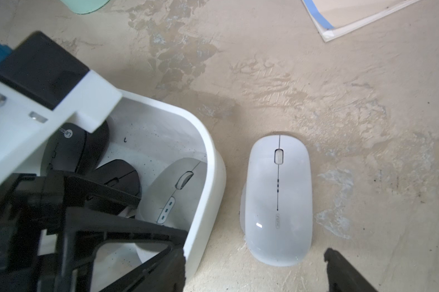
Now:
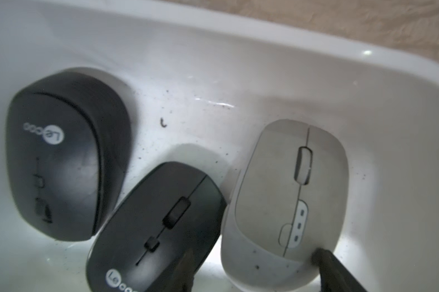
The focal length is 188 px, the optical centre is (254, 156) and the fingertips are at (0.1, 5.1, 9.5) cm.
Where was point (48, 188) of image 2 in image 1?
[56, 158]
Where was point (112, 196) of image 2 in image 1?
[84, 171]
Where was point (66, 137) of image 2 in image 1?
[73, 135]
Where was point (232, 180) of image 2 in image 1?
[150, 176]
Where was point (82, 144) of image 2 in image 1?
[78, 138]
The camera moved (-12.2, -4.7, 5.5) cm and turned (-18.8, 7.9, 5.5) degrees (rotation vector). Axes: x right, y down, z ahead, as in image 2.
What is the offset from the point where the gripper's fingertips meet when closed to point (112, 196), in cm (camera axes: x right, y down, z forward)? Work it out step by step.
In image 1: (84, 171)
Lens distortion: small
Without the rotation = (84, 171) rotated by (18.8, -7.9, -5.5) degrees = (26, 127)
Shift in x = 26 - 112 = -86 px
Pixels from centre = 26 - 254 = -228 px
Depth = (focal length * move right - pixels from centre * move ahead) / shift = (188 * (-12.2) - (-228) * 5.5) / (-86) = (-2293.6 - (-1254)) / (-86) = -1039.6 / (-86) = 12.1 cm
Right of the camera ≈ -9.2 cm
Down from the camera ≈ 2.4 cm
Offset = (right, down, depth) - fingertips = (-9.2, 2.4, 12.1) - (0.1, 5.1, 9.5) = (-9.3, -2.7, 2.6) cm
Would the fingertips close on that exact spot? no
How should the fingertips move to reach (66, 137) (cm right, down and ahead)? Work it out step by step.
In image 1: (73, 135)
Lens distortion: small
Without the rotation = (73, 135) rotated by (18.8, -7.9, -5.5) degrees = (-11, 82)
Shift in x = -11 - 66 = -77 px
Pixels from centre = -11 - 254 = -265 px
Depth = (focal length * move right - pixels from centre * move ahead) / shift = (188 * (-12.2) - (-265) * 5.5) / (-77) = (-2293.6 - (-1457.5)) / (-77) = -836.1 / (-77) = 10.9 cm
Right of the camera = (x - centre x) * depth / focal length = (66 - 254) * 10.9 / 188 = -10.9 cm
Down from the camera = (y - centre y) * depth / focal length = (137 - 156) * 10.9 / 188 = -1.1 cm
Offset = (right, down, depth) - fingertips = (-10.9, -1.1, 10.9) - (0.1, 5.1, 9.5) = (-11.0, -6.2, 1.4) cm
Would the fingertips close on that exact spot? no
